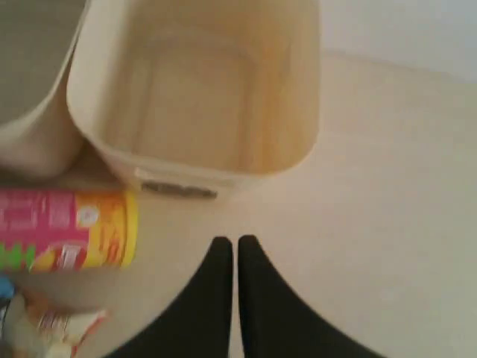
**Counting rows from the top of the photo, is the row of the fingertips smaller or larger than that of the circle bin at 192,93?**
Larger.

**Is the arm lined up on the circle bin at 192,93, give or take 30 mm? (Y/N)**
N.

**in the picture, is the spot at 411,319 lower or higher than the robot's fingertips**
Lower.

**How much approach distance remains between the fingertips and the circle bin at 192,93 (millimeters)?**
Approximately 300 mm.

